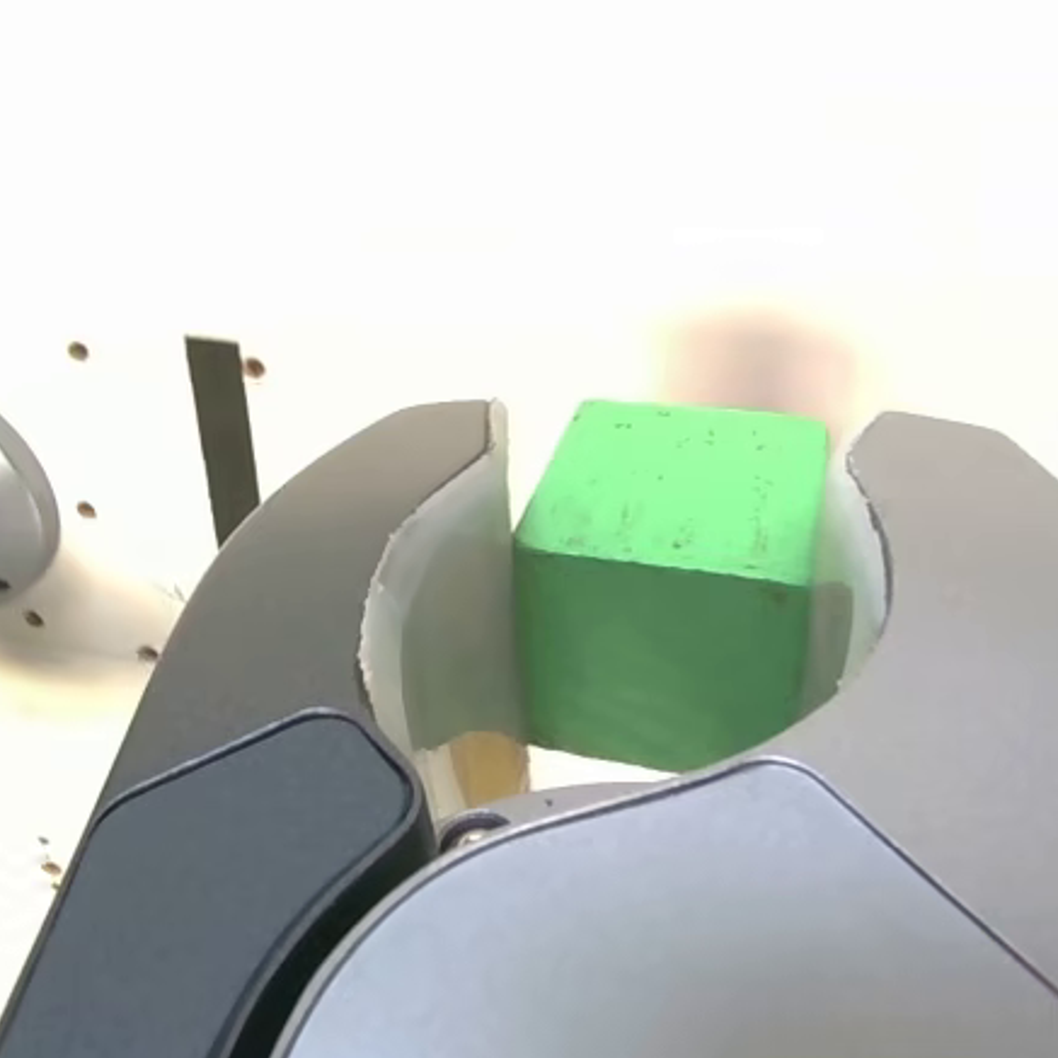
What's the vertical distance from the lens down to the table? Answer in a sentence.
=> The camera is 27.2 cm above the table.
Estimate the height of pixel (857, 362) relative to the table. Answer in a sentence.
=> Measured up from the table, pixel (857, 362) is at 0.0 cm.
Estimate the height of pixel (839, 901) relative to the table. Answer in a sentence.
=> Measured up from the table, pixel (839, 901) is at 23.5 cm.
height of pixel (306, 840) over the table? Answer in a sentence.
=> Relative to the table, the height of pixel (306, 840) is 23.2 cm.
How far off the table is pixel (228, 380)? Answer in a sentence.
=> Relative to the table, the height of pixel (228, 380) is 0.0 cm.
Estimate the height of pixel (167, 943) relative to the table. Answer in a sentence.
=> Relative to the table, the height of pixel (167, 943) is 24.0 cm.
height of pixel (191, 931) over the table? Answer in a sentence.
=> Relative to the table, the height of pixel (191, 931) is 23.9 cm.
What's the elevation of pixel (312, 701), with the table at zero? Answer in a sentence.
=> Relative to the table, the height of pixel (312, 701) is 21.9 cm.
